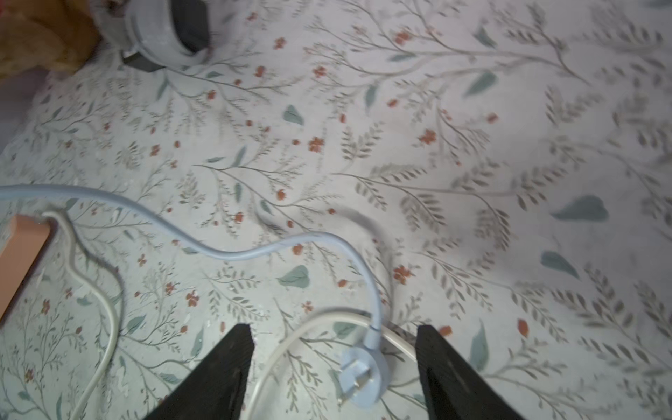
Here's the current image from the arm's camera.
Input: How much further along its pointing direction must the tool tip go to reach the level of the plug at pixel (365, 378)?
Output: 41 mm
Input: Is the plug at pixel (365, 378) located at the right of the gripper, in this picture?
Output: yep
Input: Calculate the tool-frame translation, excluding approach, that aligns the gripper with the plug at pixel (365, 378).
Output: right: 23 mm, down: 99 mm
